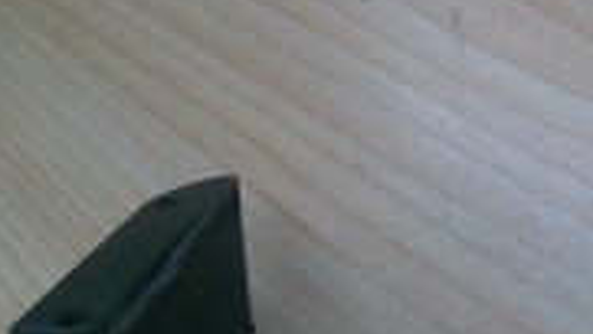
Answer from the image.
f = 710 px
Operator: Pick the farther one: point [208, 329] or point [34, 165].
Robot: point [34, 165]
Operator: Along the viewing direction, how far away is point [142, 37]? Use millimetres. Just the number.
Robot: 142
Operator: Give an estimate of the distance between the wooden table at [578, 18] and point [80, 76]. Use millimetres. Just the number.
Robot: 92
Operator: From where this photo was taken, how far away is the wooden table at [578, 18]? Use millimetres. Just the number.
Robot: 127
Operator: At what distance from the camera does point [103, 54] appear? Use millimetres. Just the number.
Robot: 142
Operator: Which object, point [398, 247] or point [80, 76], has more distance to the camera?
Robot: point [80, 76]
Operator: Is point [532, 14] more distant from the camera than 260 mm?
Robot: No.
